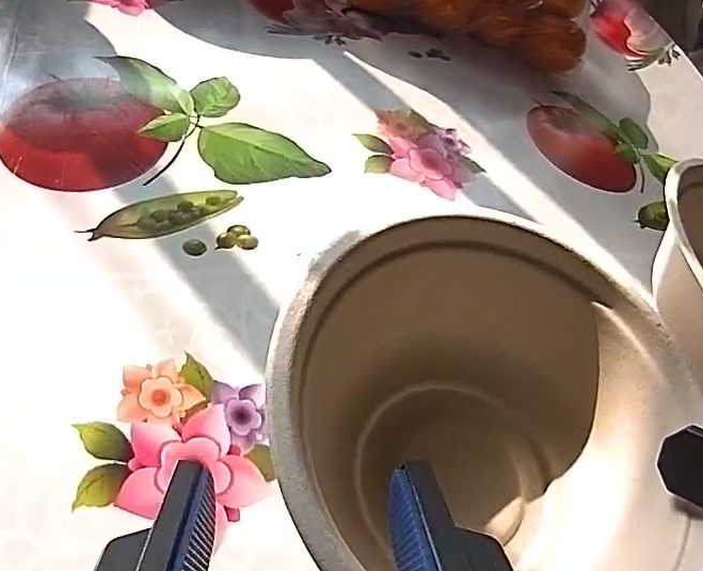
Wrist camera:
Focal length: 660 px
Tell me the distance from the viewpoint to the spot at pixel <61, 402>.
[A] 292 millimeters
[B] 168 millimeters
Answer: B
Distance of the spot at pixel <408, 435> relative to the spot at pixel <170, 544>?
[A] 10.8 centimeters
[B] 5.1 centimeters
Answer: A
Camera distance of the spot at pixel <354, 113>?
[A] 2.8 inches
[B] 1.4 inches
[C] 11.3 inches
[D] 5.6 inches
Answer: C
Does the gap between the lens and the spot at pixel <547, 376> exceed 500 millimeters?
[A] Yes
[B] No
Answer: B
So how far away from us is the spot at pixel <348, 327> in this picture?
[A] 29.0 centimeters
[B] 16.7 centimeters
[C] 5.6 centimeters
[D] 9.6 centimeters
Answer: B
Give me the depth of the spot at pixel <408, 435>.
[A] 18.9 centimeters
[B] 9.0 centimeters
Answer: A
